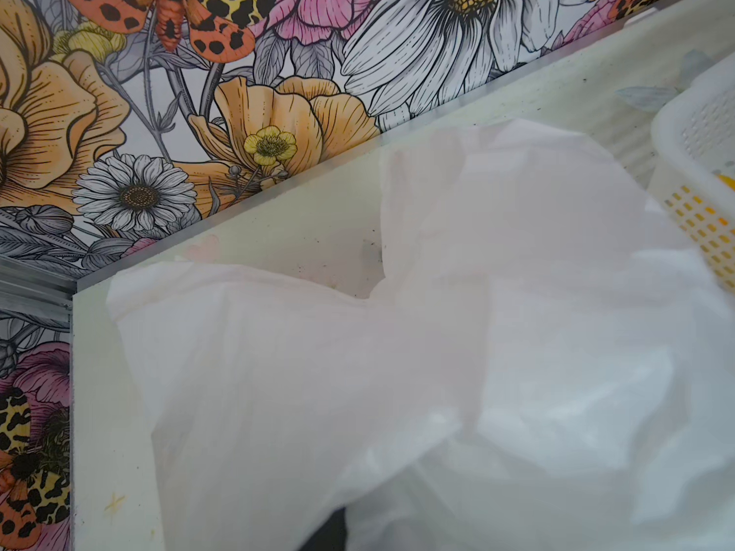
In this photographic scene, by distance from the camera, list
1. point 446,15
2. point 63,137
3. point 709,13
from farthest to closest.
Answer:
point 709,13
point 446,15
point 63,137

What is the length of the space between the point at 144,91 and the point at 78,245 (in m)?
0.241

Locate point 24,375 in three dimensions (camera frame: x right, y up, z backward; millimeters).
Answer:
(-417, -114, -385)

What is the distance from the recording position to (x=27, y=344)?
1.312 feet

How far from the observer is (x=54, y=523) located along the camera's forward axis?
1.201ft

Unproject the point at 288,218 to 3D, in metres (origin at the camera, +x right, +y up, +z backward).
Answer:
(-0.100, 0.067, -0.408)

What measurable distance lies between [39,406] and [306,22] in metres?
0.513

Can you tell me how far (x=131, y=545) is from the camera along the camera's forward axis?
32.2cm

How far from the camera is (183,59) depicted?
27.7 cm

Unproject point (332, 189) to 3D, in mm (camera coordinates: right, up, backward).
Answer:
(-45, 102, -411)

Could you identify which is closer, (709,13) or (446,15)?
(446,15)

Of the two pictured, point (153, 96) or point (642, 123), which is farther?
point (642, 123)

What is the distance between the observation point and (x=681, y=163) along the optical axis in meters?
0.247

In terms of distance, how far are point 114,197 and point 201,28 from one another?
21.8 centimetres

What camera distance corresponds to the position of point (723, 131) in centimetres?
32.2

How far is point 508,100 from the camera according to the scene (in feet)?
1.337

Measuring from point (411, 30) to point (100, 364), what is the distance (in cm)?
50.3

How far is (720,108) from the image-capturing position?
11.31 inches

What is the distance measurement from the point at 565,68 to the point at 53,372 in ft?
2.450

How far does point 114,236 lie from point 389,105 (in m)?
0.393

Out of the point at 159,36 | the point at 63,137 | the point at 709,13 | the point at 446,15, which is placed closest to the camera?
the point at 159,36

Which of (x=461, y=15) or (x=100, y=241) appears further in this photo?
(x=100, y=241)

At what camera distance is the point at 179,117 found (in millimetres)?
320
